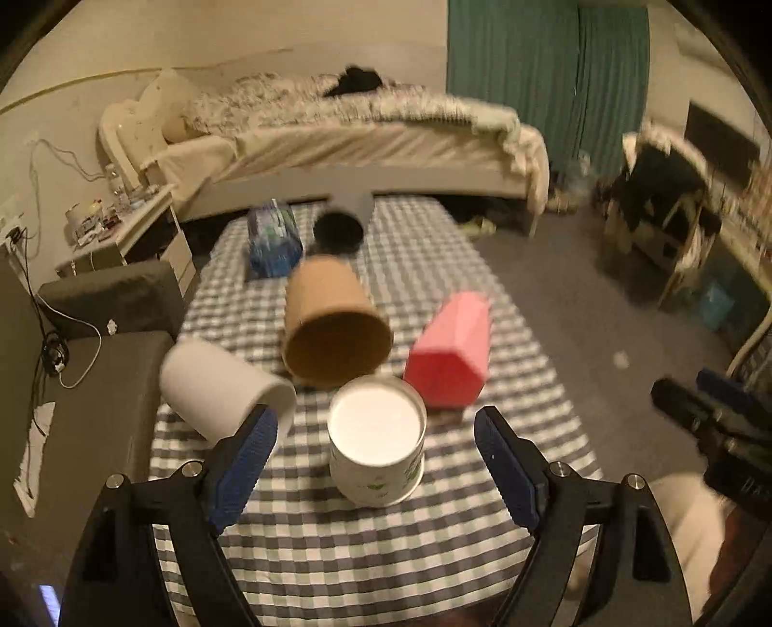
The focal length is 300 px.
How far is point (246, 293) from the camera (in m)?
0.342
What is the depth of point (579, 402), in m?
0.786
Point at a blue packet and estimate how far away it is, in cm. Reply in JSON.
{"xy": [273, 241], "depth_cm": 32.6}
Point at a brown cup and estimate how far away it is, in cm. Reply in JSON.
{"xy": [333, 328], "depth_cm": 29.1}
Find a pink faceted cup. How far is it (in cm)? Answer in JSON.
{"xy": [450, 352], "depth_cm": 20.4}
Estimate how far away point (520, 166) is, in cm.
115.3
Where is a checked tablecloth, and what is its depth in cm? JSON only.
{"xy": [367, 545], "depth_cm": 16.8}
